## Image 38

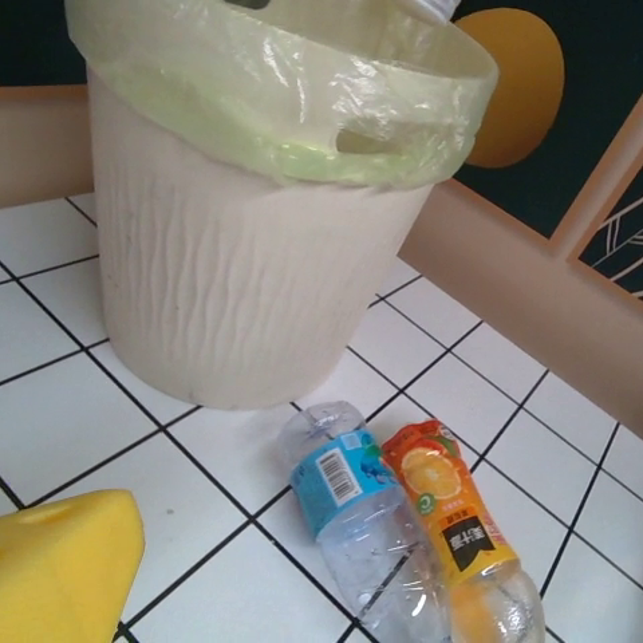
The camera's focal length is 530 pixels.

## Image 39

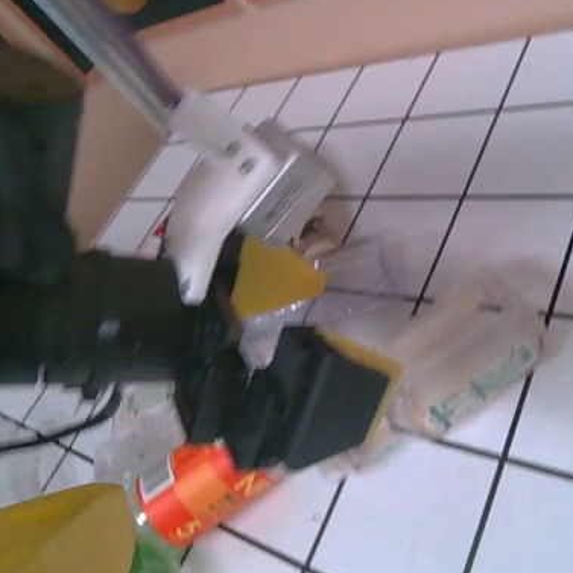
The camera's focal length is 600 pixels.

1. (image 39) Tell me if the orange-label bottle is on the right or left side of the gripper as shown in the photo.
left
